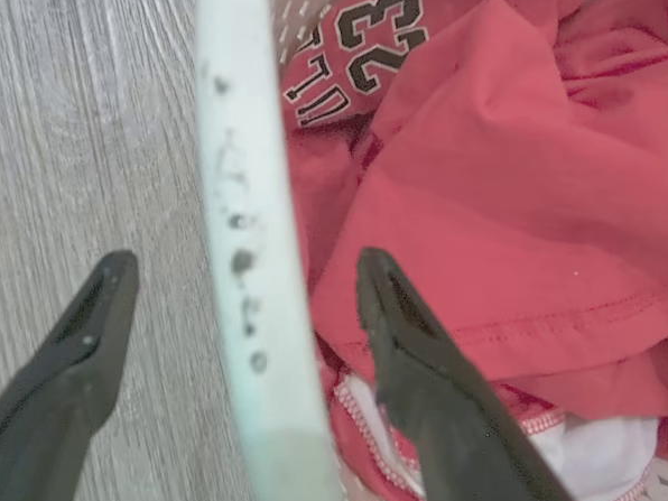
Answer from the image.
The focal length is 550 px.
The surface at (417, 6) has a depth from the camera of 0.177 m.
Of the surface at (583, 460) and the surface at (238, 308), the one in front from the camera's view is the surface at (238, 308).
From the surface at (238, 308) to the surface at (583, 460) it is 0.172 m.
